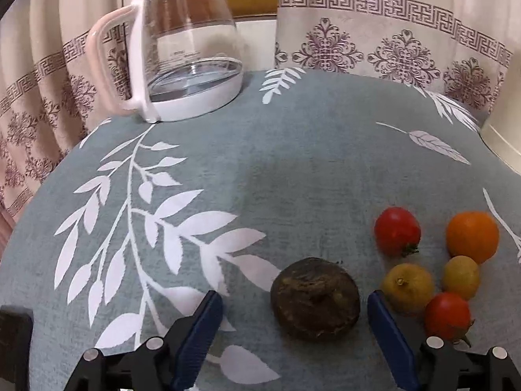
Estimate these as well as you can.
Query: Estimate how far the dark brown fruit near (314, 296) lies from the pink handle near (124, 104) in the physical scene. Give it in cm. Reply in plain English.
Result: About 27.6 centimetres, straight-line.
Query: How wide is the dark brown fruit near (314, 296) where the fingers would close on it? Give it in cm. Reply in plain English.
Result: Roughly 4.0 centimetres.
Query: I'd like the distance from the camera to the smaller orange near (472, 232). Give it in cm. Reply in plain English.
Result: Roughly 11.9 centimetres from the viewpoint.
